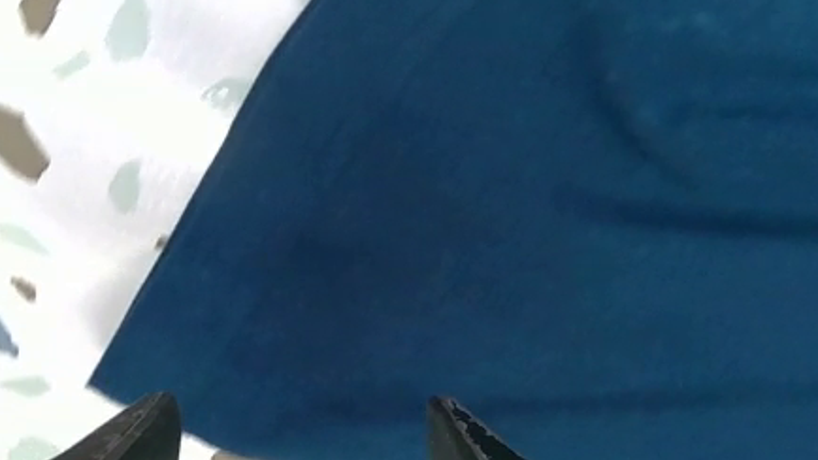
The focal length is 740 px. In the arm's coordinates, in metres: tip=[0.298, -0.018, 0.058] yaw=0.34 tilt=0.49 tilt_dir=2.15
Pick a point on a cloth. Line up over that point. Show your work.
Cloth: at (577, 168)
Where the gripper would land: (329, 316)
Offset right in the image ≈ 0.058 m
Offset up in the image ≈ 0.041 m
Image right, in the arm's axes = (cos(yaw), sin(yaw)) = (cos(0.34), sin(0.34)) = (0.943, 0.333)
Image up, in the arm's axes = (-sin(yaw), cos(yaw)) = (-0.333, 0.943)
Move = offset right × image right + offset up × image up = 0.058 × (0.943, 0.333) + 0.041 × (-0.333, 0.943) = (0.041, 0.058) m
Target = tip + move = (0.298, -0.018) + (0.041, 0.058) = (0.339, 0.040) m
Length of the move = √(0.041² + 0.058²) = 0.071 m
Lined up before moving (within 0.02 m)? 0.071 ≥ 0.02, so no
